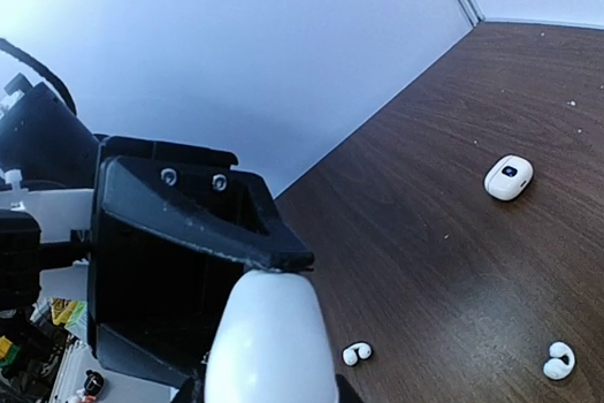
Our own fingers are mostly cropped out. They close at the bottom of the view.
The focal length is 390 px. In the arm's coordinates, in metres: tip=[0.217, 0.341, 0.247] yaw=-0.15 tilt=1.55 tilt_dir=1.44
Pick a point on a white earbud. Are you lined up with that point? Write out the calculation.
White earbud: at (556, 370)
Spot straight below the gripper: below the image
Gap right in the image ≈ 0.091 m
Gap up in the image ≈ 0.067 m
Image right, in the arm's axes = (cos(yaw), sin(yaw)) = (cos(-0.15), sin(-0.15)) = (0.989, -0.149)
Image up, in the arm's axes = (-sin(yaw), cos(yaw)) = (0.149, 0.989)
Move = gap right × image right + gap up × image up = 0.091 × (0.989, -0.149) + 0.067 × (0.149, 0.989) = (0.100, 0.053) m
New position = tip + move = (0.217, 0.341) + (0.100, 0.053) = (0.317, 0.394) m
Distance to move = √(0.100² + 0.053²) = 0.113 m
Lined up (within 0.02 m)? 0.113 ≥ 0.02, so no
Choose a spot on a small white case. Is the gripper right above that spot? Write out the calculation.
Small white case: at (512, 172)
Spot straight below the gripper: below the image
Gap right in the image ≈ 0.174 m
Gap up in the image ≈ 0.261 m
Image right, in the arm's axes = (cos(yaw), sin(yaw)) = (cos(-0.15), sin(-0.15)) = (0.989, -0.149)
Image up, in the arm's axes = (-sin(yaw), cos(yaw)) = (0.149, 0.989)
Move = gap right × image right + gap up × image up = 0.174 × (0.989, -0.149) + 0.261 × (0.149, 0.989) = (0.211, 0.232) m
New position = tip + move = (0.217, 0.341) + (0.211, 0.232) = (0.428, 0.573) m
Distance to move = √(0.211² + 0.232²) = 0.314 m
Lined up (within 0.02 m)? 0.314 ≥ 0.02, so no
